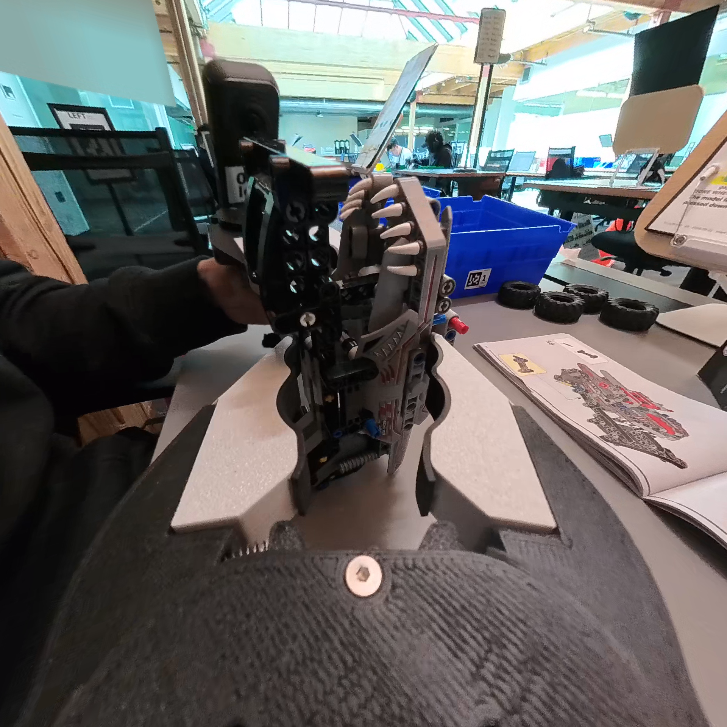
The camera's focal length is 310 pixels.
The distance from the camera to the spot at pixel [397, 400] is 138 mm.
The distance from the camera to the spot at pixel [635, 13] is 4531 mm.
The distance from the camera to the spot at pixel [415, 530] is 177 mm.
